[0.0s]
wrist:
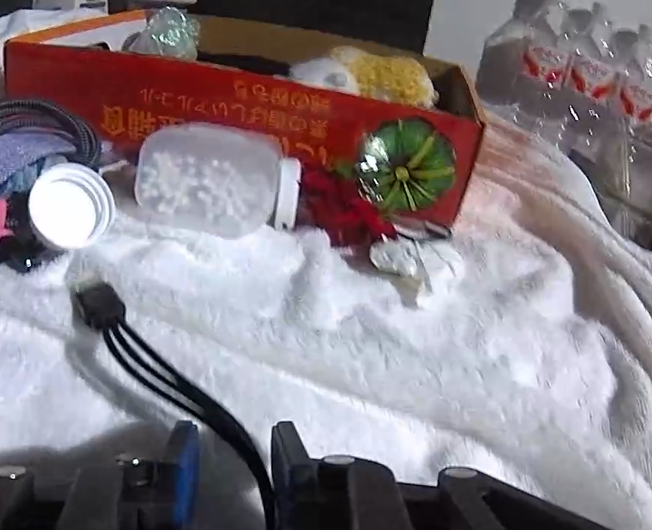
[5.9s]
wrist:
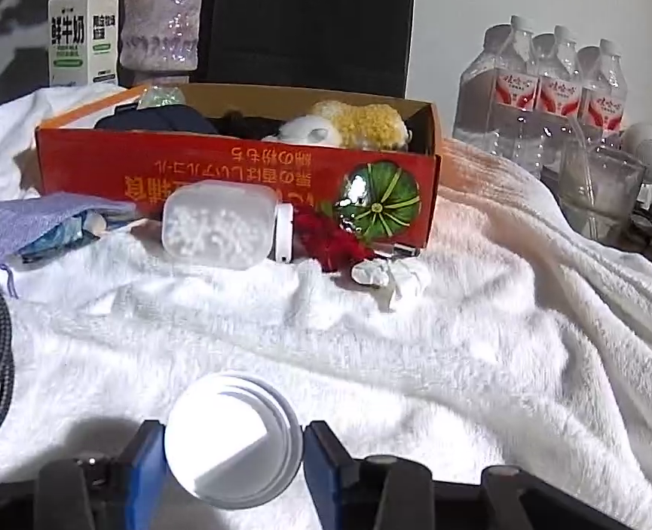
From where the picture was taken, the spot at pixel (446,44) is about 72.4 cm away.
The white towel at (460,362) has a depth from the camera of 25.4 cm.
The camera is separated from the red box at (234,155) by 39.5 cm.
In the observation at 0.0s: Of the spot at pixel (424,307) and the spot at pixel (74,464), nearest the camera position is the spot at pixel (74,464).
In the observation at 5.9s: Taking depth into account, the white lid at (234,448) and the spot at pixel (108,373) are 13.9 cm apart.
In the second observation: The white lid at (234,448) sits 13.3 cm from the camera.
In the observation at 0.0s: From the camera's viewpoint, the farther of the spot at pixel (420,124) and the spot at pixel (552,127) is the spot at pixel (552,127).
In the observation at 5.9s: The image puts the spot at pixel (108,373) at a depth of 24.6 cm.
